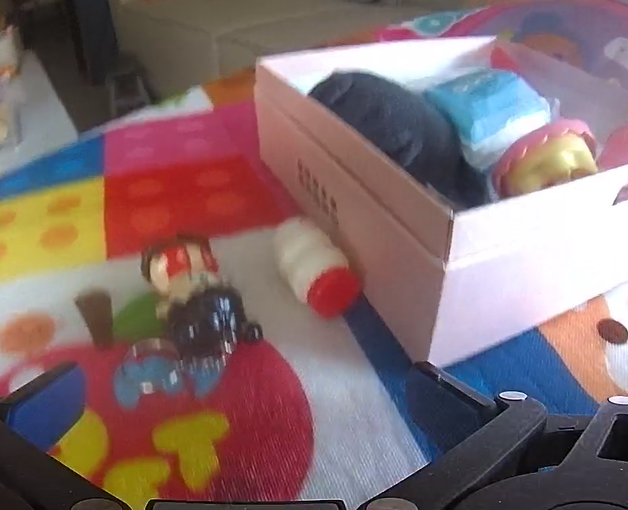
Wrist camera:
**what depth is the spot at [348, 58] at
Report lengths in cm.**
30.3

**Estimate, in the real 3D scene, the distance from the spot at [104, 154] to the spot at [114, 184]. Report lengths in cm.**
5.6

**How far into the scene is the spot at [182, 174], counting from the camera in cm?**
31.1

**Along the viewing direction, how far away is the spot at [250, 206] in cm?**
27.9

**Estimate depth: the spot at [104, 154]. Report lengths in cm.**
34.2

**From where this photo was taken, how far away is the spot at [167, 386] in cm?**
17.6

